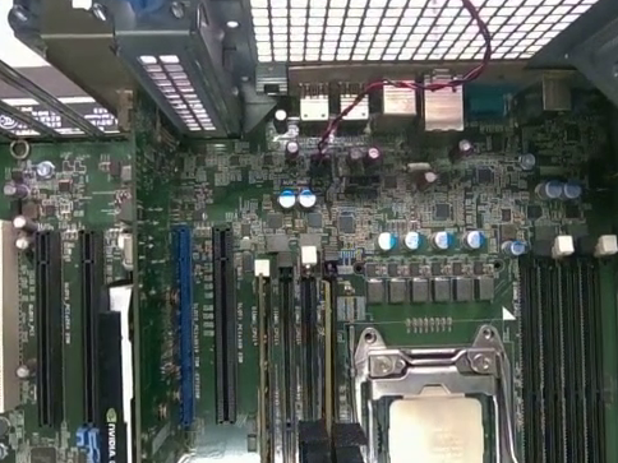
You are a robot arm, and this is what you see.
Tell me how far into the scene pixel (235,38) sits, measured from the camera. Tell me briefly. Pixel (235,38) has a depth from the camera of 18.3 centimeters.
Roughly how far is pixel (335,40) from the CPU socket located at (433,416) in the actual scene? Use a full sentence. The vector from pixel (335,40) to the CPU socket located at (433,416) has a length of 16.7 centimeters.
The CPU socket located at (433,416) and pixel (557,37): which of them is farther from the lens? Use a full sentence. Of the CPU socket located at (433,416) and pixel (557,37), the one with the larger depth is the CPU socket located at (433,416).
